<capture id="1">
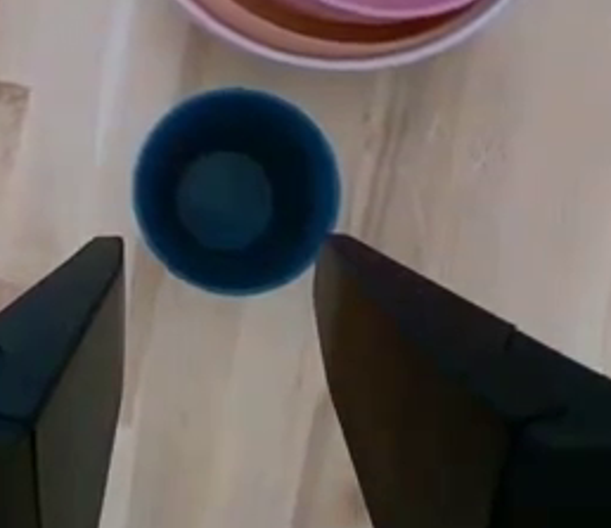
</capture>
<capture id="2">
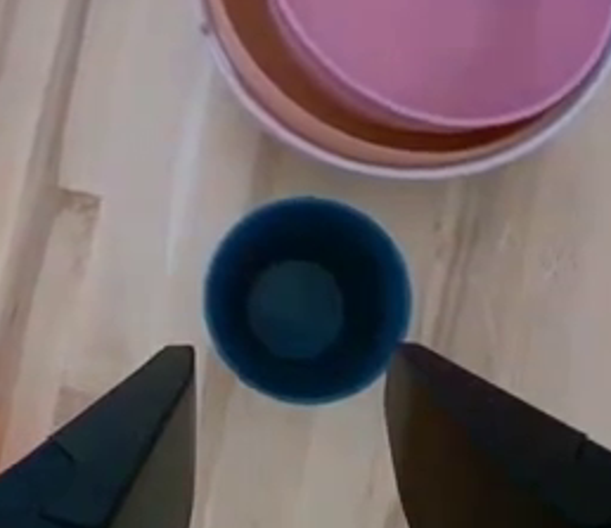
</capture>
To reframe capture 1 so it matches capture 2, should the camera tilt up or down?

up

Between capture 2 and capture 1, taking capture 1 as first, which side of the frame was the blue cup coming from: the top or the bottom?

the top

